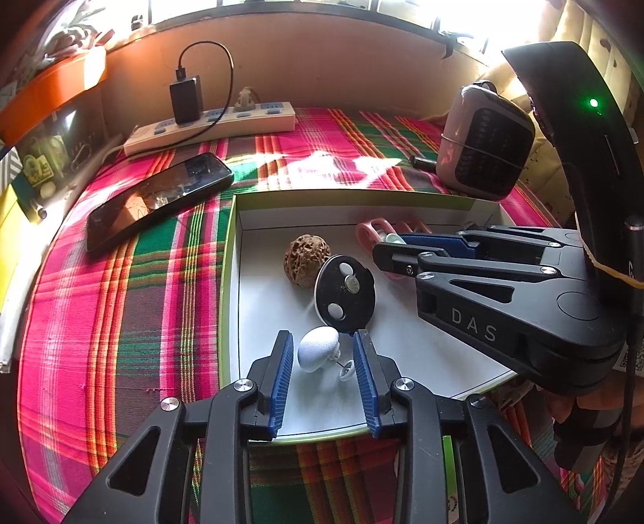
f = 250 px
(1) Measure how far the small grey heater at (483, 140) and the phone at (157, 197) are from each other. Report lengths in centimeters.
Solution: Just about 33.0cm.
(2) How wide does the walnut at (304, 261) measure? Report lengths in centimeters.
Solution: Close to 2.4cm.
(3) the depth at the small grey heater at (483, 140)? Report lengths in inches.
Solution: It's 7.6in away.
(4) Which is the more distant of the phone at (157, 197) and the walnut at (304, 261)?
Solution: The phone, by depth.
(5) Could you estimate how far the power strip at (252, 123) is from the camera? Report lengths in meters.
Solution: It's roughly 0.277m from the lens.
